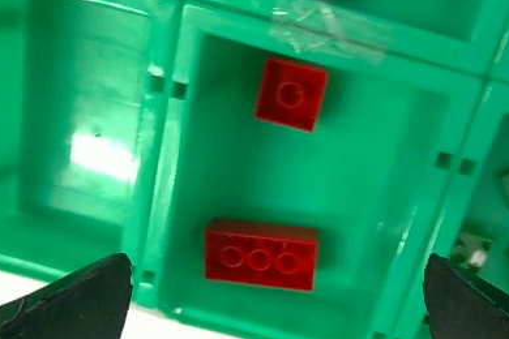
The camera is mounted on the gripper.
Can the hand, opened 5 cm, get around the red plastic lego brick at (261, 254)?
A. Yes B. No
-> A.
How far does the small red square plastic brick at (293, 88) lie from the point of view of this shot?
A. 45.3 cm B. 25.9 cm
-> B.
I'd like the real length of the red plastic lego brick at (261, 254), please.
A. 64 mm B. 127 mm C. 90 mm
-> A.
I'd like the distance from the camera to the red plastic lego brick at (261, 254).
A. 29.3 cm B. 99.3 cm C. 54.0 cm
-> A.
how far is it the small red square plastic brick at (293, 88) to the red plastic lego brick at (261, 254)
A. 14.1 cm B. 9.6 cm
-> B.
